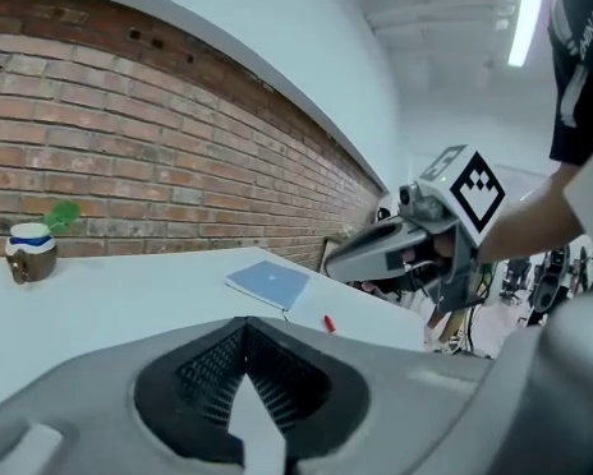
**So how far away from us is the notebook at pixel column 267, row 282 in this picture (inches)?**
17.9

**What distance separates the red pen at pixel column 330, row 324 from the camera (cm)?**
35.2

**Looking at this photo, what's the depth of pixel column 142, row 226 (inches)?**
18.3

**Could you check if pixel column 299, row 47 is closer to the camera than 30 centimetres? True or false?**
False.

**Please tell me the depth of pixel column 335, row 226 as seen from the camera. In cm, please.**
171.6

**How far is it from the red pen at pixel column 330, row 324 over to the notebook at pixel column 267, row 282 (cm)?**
17.5

